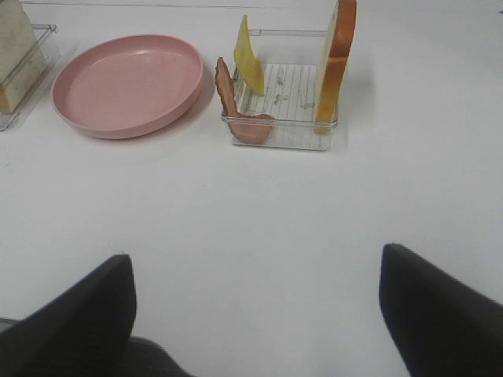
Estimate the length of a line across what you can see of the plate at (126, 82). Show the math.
Physical size ~ 20.1 cm
Edges: (58, 111), (202, 62)
Size in the image = sqrt((202 - 58)**2 + (111 - 62)**2) = 152 px
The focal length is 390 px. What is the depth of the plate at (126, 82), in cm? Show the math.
Distance from the camera = focal length * physical size / size in the image = 390 * 20.1 / 152 = 51.6 cm
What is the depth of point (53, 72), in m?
0.61
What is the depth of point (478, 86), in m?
0.53
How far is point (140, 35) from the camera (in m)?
0.60
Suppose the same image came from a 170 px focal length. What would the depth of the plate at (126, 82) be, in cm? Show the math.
Distance from the camera = focal length * physical size / size in the image = 170 * 20.1 / 152 = 22.5 cm
